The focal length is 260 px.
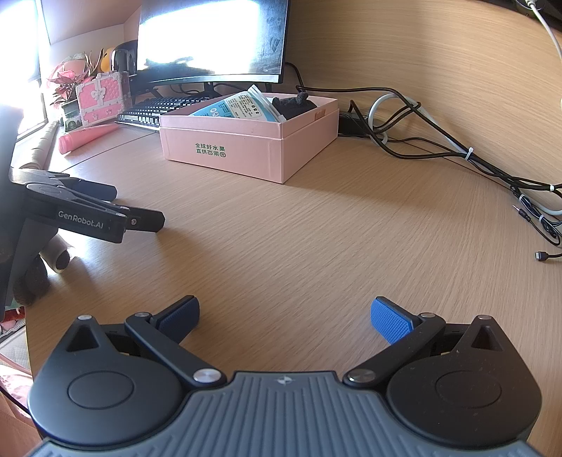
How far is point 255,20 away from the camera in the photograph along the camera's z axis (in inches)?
13.96

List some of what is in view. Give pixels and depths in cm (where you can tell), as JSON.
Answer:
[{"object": "pink tube", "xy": [88, 137], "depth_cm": 49.0}, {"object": "potted plant", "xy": [67, 88]}, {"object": "pink cardboard box", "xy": [246, 148], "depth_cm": 27.2}, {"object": "dark monitor", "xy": [214, 35], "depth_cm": 43.4}, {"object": "black keyboard", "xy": [165, 105], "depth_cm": 52.3}, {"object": "pink case", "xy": [102, 98], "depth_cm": 60.2}]

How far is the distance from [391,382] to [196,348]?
0.375 ft

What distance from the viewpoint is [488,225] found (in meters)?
0.226

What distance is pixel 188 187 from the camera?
27.9cm

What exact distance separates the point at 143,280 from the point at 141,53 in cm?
94.1

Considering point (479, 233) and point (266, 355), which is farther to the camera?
point (479, 233)

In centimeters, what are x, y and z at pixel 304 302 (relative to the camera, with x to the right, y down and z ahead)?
(1.2, 4.0, 16.0)

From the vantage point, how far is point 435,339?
7.2cm

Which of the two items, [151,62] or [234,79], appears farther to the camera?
[151,62]

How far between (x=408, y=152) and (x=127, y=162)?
45.5 cm

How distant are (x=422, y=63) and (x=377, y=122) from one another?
14.3 centimetres

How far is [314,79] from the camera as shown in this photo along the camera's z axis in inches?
18.87

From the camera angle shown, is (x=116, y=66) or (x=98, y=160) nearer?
(x=98, y=160)

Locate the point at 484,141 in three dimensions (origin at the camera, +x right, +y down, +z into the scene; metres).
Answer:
(0.315, -0.154, 0.305)

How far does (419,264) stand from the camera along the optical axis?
184 millimetres

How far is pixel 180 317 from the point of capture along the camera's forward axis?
102 millimetres

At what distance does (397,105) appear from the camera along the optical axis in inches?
15.38
